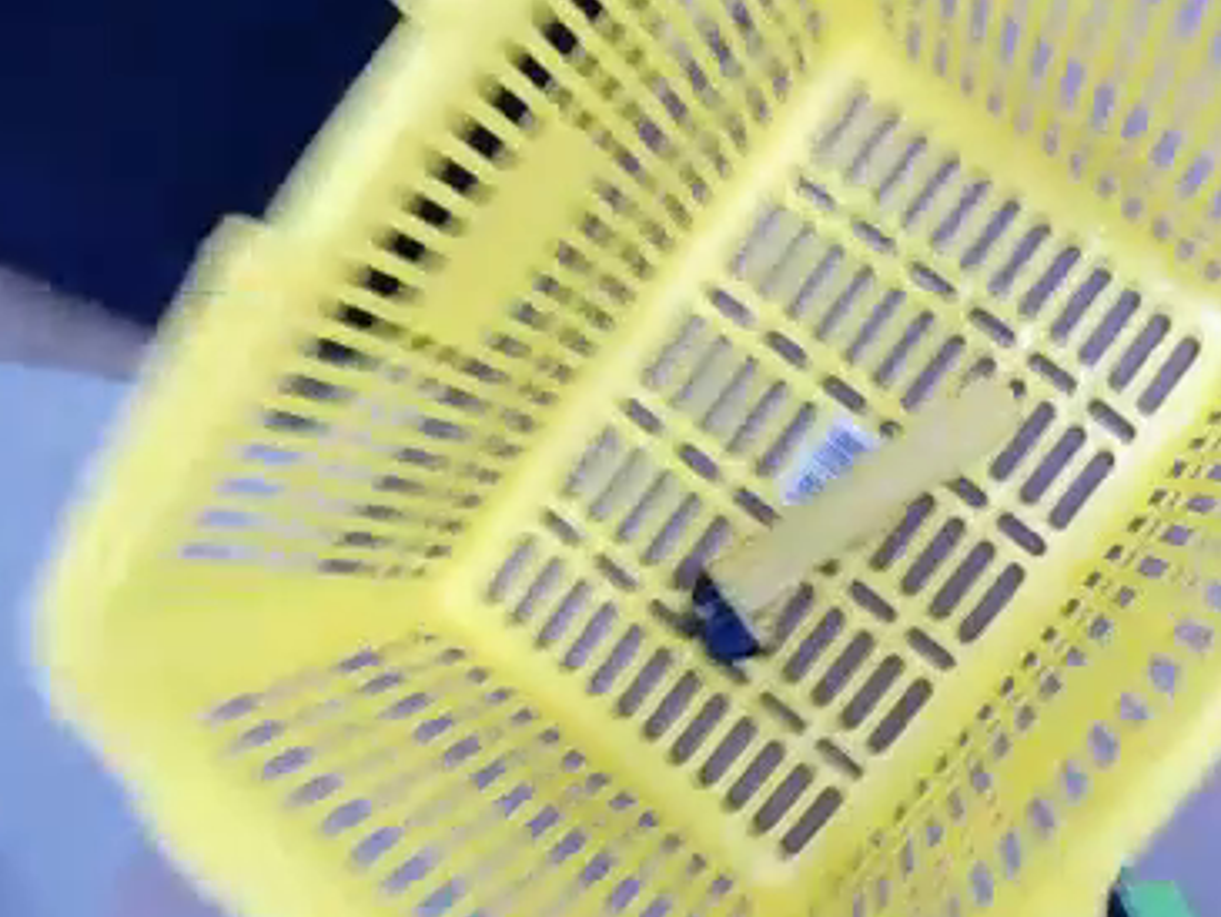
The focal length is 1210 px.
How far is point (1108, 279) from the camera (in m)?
0.416
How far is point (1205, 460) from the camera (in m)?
0.366
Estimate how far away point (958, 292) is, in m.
0.427
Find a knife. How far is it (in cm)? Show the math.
Position in the image: (844, 520)
Edge pixels: (702, 634), (1001, 381)
Apparent size = sqrt((1001 - 702)**2 + (634 - 381)**2) = 392 px
Real size ~ 14.2 cm
Depth = focal length * real size / apparent size = 1210 * 14.2 / 392 = 43.8 cm
